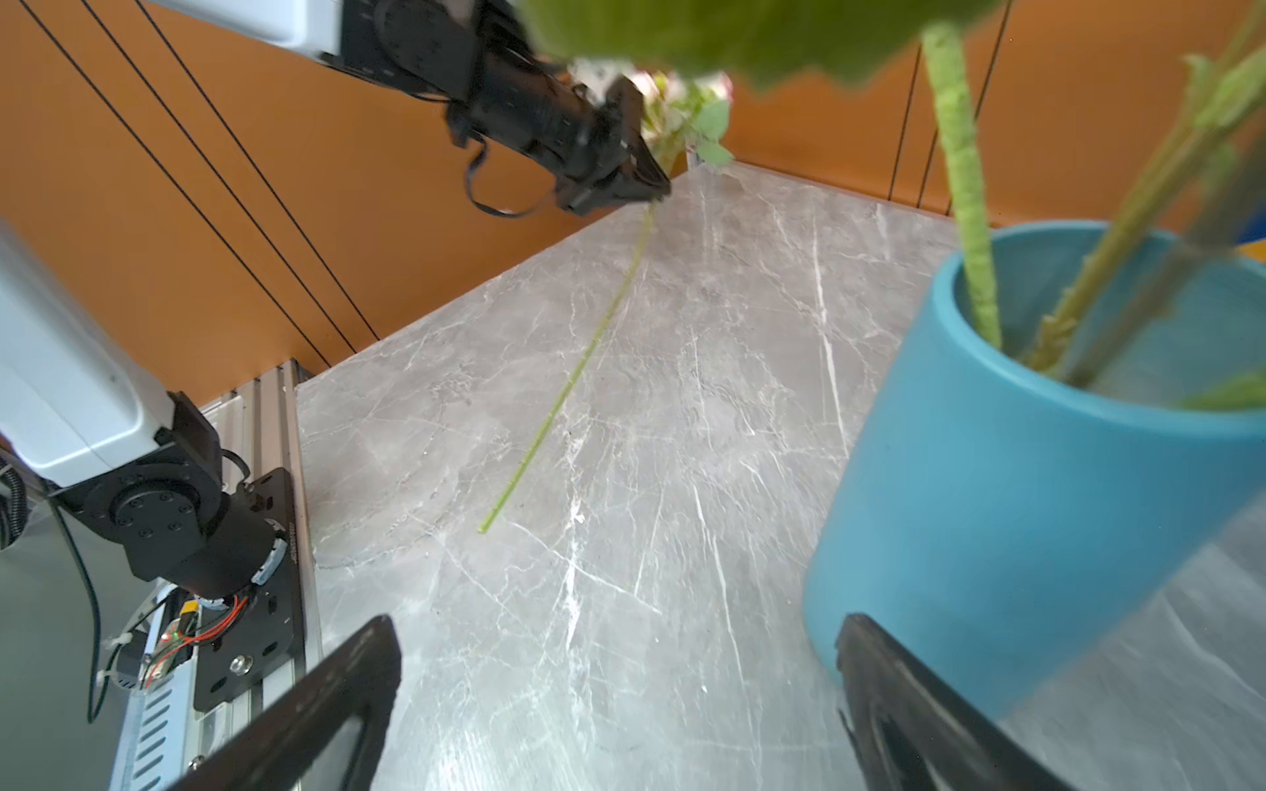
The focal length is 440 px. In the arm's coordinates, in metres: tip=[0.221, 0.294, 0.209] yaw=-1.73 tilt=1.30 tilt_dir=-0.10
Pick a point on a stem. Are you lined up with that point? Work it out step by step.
Stem: pixel (956, 119)
Spot straight below the gripper: (696, 783)
Error right in the image ≈ 0.095 m
Error up in the image ≈ 0.079 m
Image right, in the arm's axes = (cos(yaw), sin(yaw)) = (cos(-1.73), sin(-1.73)) = (-0.159, -0.987)
Image up, in the arm's axes = (-sin(yaw), cos(yaw)) = (0.987, -0.159)
Move = error right × image right + error up × image up = 0.095 × (-0.159, -0.987) + 0.079 × (0.987, -0.159) = (0.063, -0.106) m
Goal = tip + move = (0.221, 0.294) + (0.063, -0.106) = (0.284, 0.188) m
Length of the move = √(0.063² + (-0.106)²) = 0.123 m
Lined up (within 0.02 m)? 0.123 ≥ 0.02, so no
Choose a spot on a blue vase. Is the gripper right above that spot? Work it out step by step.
Blue vase: pixel (1030, 498)
Spot straight below the gripper: (696, 783)
Error right in the image ≈ 0.099 m
Error up in the image ≈ 0.023 m
Image right, in the arm's axes = (cos(yaw), sin(yaw)) = (cos(-1.73), sin(-1.73)) = (-0.159, -0.987)
Image up, in the arm's axes = (-sin(yaw), cos(yaw)) = (0.987, -0.159)
Move = error right × image right + error up × image up = 0.099 × (-0.159, -0.987) + 0.023 × (0.987, -0.159) = (0.007, -0.101) m
Goal = tip + move = (0.221, 0.294) + (0.007, -0.101) = (0.228, 0.193) m
Length of the move = √(0.007² + (-0.101)²) = 0.101 m
Lined up (within 0.02 m)? 0.101 ≥ 0.02, so no
